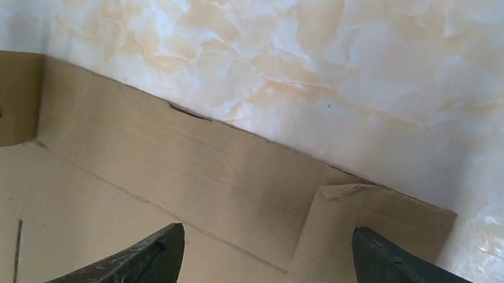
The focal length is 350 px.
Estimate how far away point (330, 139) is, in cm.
15.7
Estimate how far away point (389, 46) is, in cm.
14.2
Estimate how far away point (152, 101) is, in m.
0.190
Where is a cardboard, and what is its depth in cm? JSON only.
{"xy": [18, 71], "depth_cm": 20.1}
